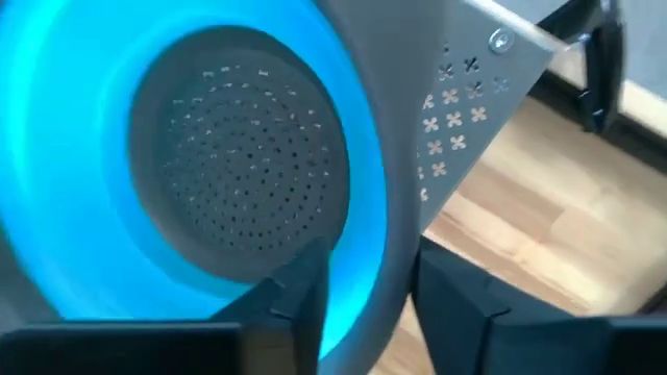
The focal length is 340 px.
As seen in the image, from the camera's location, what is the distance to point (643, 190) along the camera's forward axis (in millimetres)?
268

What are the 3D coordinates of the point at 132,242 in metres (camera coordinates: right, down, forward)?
(-0.103, 0.027, 0.166)

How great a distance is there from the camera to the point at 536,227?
0.958ft

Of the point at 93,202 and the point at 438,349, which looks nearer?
the point at 438,349

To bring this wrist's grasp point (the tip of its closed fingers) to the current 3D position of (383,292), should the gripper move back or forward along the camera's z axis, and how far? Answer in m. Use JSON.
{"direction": "back", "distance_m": 0.018}

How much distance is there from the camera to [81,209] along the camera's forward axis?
0.16 meters

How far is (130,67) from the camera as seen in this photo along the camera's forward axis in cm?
15.5

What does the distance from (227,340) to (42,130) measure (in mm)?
173

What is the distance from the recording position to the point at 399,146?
88mm

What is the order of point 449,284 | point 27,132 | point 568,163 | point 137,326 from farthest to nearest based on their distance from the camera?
point 568,163 > point 27,132 > point 449,284 > point 137,326

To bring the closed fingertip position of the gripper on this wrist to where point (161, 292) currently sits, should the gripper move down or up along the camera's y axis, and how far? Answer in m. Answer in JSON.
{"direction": "down", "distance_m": 0.031}

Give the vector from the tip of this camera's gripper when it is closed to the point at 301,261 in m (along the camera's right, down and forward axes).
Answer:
(-0.020, 0.000, -0.028)

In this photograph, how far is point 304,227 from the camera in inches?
6.15

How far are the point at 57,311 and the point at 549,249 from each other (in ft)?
1.12

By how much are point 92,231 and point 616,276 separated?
37.9cm

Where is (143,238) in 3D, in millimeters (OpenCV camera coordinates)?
(-99, 26, 168)

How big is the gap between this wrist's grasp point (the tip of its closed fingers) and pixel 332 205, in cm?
4.4

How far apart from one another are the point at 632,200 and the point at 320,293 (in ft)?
1.00

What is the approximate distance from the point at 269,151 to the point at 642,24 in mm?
298

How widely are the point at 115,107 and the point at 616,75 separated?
0.30 meters

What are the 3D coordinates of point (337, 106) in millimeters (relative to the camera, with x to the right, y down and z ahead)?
(-1, -32, 136)

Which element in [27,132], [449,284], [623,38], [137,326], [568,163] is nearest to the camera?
[137,326]

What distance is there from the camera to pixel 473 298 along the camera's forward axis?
0.215 ft

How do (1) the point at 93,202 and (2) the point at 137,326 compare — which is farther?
(1) the point at 93,202

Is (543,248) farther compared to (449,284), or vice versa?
(543,248)

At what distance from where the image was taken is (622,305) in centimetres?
28.8

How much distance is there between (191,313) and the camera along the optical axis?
15.5 cm
